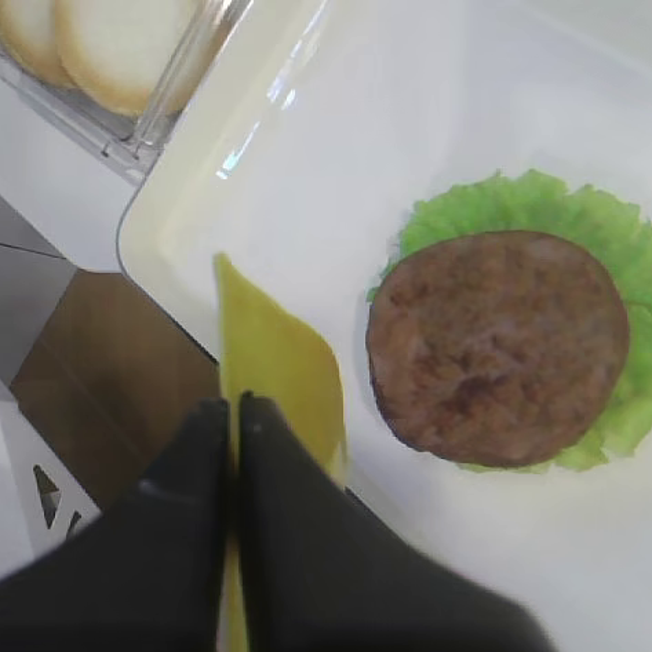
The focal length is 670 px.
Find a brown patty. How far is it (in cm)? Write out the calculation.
Position in the image: (499, 330)
Endpoints: (497, 232), (497, 466)
Size in the image = 466 - 232 = 234 px
True size: about 8.7 cm
Depth = focal length * true size / size in the image = 670 * 8.7 / 234 = 24.9 cm
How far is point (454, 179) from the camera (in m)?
0.30
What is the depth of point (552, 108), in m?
0.29
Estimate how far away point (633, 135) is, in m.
0.27
